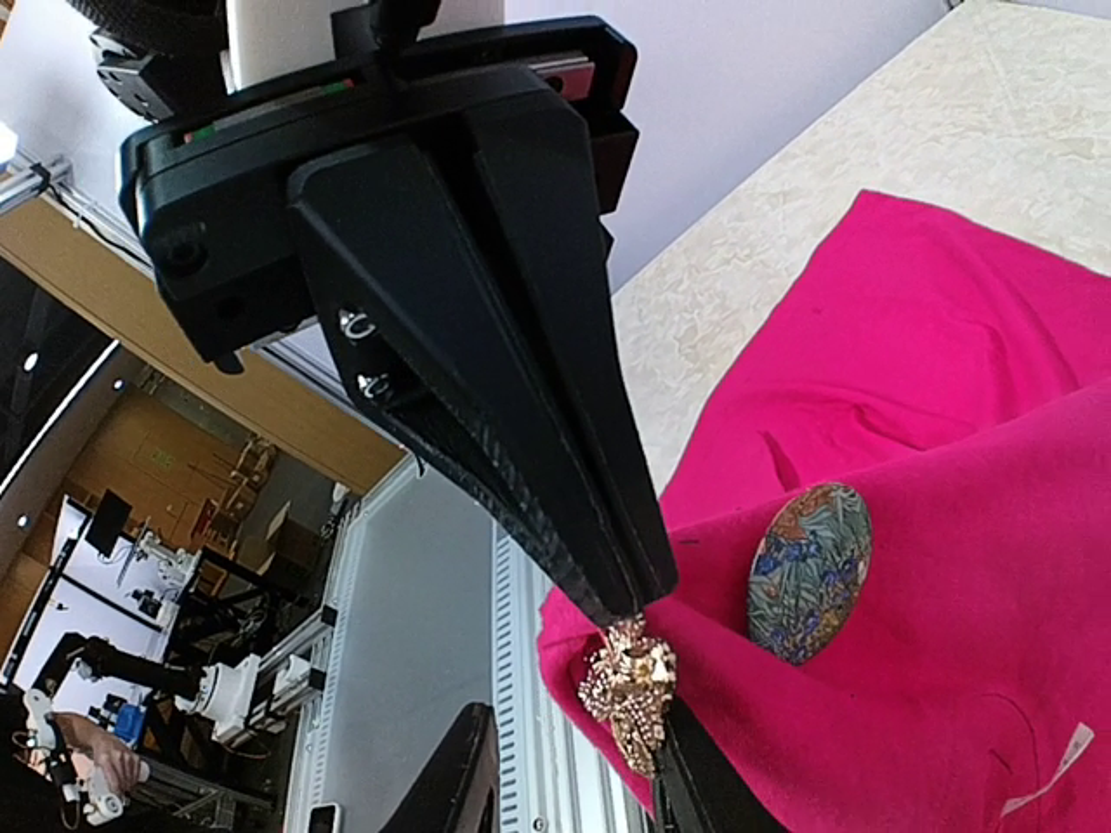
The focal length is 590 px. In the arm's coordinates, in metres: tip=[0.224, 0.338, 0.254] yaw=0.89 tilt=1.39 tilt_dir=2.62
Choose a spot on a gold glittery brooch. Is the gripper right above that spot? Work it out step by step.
Gold glittery brooch: pixel (627, 693)
Where the gripper would land: (891, 818)
Gap right in the picture ≈ 0.017 m (measured parallel to the ground, though from here the point appears left of the landing spot)
Gap up in the picture ≈ -0.002 m
Picture right, in the arm's axes = (cos(yaw), sin(yaw)) = (cos(0.89), sin(0.89)) = (0.629, 0.777)
Picture up, in the arm's axes = (-sin(yaw), cos(yaw)) = (-0.777, 0.629)
Move = gap right × picture right + gap up × picture up = 0.017 × (0.629, 0.777) + (-0.002) × (-0.777, 0.629) = (0.012, 0.012) m
Target = tip + move = (0.224, 0.338) + (0.012, 0.012) = (0.236, 0.350) m
Length of the move = √(0.012² + 0.012²) = 0.017 m
Lined up (within 0.02 m)? 0.017 < 0.02, so yes
